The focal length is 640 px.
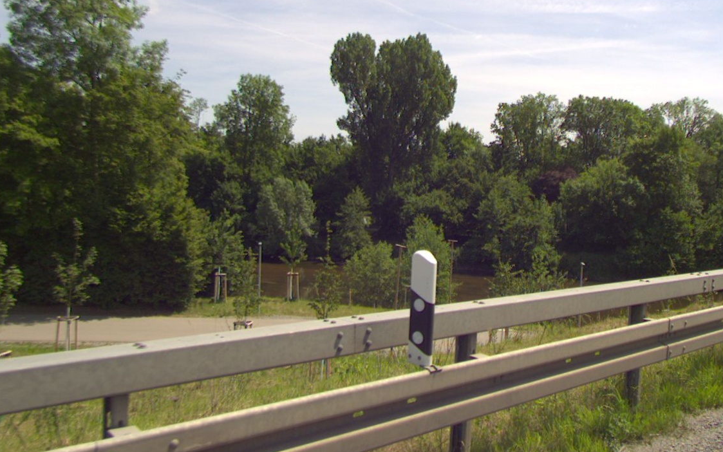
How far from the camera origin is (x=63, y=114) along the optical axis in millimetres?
35459

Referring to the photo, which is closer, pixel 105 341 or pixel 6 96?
pixel 105 341

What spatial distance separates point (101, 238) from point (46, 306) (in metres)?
4.47

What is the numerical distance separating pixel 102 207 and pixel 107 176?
5.87ft

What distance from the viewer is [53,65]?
3572cm

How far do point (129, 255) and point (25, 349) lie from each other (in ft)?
35.4

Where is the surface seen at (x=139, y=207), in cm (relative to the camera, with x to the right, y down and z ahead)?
(-1198, -96, 3547)

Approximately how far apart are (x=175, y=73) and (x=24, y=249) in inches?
515

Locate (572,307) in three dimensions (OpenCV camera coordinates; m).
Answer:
(14.87, 5.51, 44.20)

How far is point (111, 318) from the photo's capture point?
3474 cm

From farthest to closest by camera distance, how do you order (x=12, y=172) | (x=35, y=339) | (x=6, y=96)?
(x=6, y=96)
(x=12, y=172)
(x=35, y=339)

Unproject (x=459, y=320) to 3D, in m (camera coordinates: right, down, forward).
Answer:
(5.95, 5.45, 38.28)

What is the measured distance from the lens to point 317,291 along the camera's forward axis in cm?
2063

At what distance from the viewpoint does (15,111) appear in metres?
36.6

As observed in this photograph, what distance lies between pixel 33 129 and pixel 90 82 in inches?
292

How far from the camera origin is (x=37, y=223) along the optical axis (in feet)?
112

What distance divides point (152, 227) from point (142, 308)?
15.2 feet

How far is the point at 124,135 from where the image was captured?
123ft

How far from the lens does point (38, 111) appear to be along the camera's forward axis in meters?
34.4

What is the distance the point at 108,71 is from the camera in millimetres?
34700

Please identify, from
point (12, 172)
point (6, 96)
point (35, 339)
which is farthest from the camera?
point (6, 96)

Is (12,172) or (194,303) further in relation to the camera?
(194,303)

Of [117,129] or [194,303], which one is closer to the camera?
[117,129]
